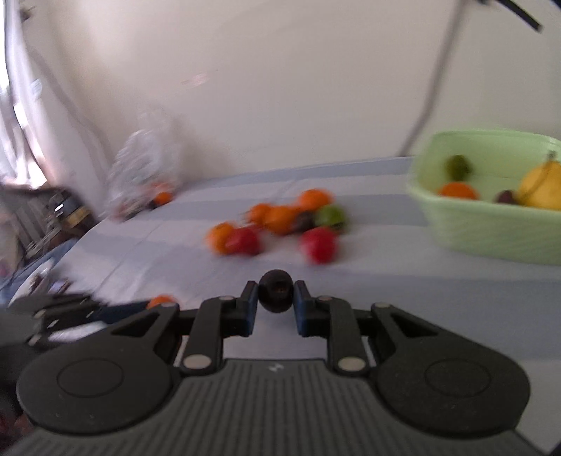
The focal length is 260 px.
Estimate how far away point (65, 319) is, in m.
0.156
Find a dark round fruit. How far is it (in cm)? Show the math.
Position in the image: (275, 290)
Edges: (275, 269), (275, 313)
Apparent size = 313 − 269 = 44 px
Actual size ≈ 2.5 cm
Depth = focal length × actual size ÷ apparent size = 260 × 2.5 ÷ 44 = 14.8 cm
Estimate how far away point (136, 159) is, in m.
0.538
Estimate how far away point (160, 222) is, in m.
0.455
